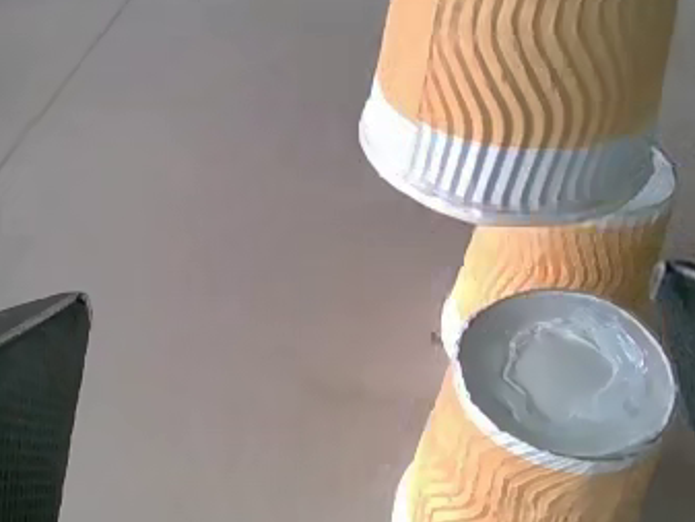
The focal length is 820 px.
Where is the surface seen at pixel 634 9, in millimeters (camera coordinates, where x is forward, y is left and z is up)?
(157, -54, 48)

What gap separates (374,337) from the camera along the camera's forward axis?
0.302m

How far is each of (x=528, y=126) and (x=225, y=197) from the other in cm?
20.4

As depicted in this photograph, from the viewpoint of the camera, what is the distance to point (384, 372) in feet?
0.955

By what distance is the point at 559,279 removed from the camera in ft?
0.810

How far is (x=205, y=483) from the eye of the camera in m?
0.257

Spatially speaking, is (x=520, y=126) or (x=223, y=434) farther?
(x=223, y=434)

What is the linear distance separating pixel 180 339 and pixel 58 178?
4.34 inches

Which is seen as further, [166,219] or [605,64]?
[166,219]

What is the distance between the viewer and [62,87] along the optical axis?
0.402 meters

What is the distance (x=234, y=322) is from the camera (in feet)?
0.993

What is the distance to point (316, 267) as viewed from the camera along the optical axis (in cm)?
32.3

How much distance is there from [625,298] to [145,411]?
6.33 inches

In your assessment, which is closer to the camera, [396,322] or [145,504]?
[145,504]

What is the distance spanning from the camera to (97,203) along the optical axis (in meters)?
0.345

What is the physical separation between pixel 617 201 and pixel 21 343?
0.138 meters

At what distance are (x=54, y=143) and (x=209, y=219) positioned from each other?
0.092 m

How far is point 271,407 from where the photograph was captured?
27.8 centimetres

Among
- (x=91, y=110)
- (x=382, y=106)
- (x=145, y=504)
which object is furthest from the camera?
(x=91, y=110)

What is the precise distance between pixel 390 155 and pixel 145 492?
0.143 metres

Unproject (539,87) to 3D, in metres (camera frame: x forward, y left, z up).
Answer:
(0.162, -0.037, 0.034)

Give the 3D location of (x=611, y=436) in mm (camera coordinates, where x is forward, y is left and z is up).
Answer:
(184, -59, -39)

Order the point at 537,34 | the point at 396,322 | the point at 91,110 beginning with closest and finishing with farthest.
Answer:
the point at 537,34
the point at 396,322
the point at 91,110
